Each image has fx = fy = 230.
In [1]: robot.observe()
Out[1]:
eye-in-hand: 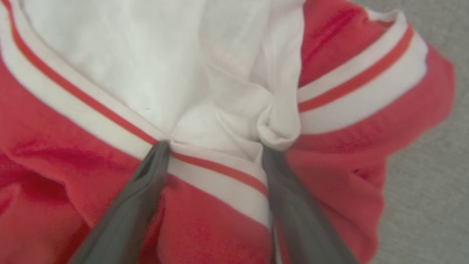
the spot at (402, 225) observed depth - 11.2 centimetres
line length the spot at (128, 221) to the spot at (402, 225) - 12.6 centimetres
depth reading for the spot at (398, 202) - 11.1 centimetres
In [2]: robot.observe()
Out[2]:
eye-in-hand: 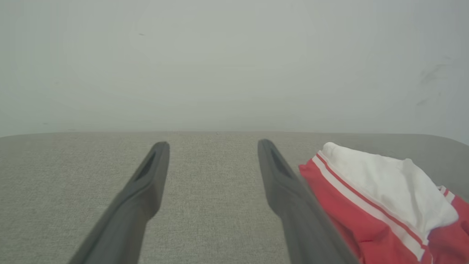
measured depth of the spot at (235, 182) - 31.6 centimetres
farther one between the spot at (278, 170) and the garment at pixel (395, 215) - the garment at pixel (395, 215)
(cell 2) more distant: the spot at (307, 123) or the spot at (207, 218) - the spot at (307, 123)
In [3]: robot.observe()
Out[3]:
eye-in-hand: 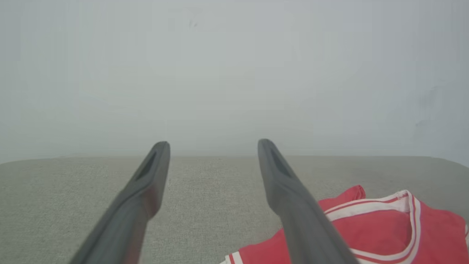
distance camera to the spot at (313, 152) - 71.2 centimetres
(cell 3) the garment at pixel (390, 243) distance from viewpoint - 21.7 centimetres
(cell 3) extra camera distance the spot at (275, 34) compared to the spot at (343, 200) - 26.7 centimetres
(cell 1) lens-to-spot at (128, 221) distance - 6.5 centimetres
